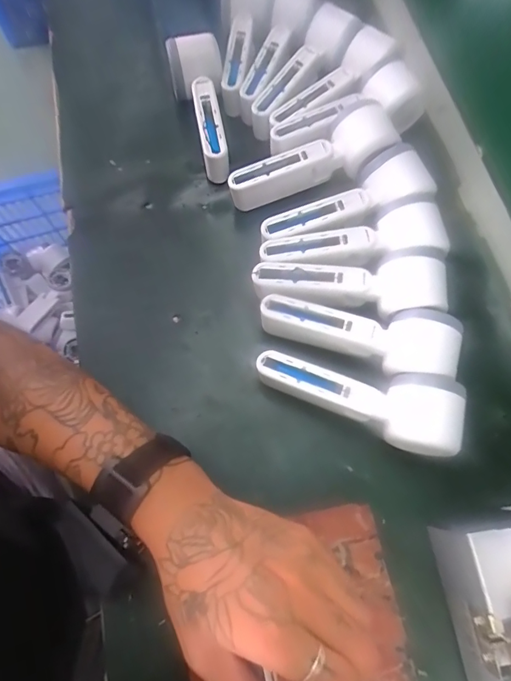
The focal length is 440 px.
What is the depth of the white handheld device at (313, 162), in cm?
41.9
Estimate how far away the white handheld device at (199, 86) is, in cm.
44.8
